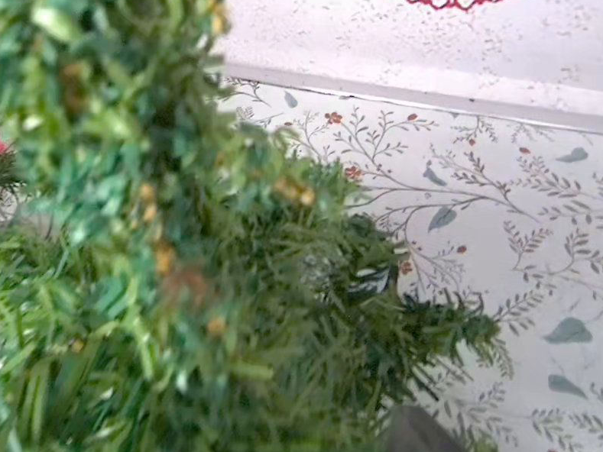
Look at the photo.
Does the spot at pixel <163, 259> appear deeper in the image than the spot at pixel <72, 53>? Yes
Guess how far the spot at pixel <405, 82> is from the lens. 63cm
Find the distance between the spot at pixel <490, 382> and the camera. 43cm
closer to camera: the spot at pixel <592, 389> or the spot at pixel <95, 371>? The spot at pixel <95, 371>
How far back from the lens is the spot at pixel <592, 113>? 58cm
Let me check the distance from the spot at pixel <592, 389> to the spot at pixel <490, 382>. 6cm
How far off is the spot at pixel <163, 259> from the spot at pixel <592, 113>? 58cm
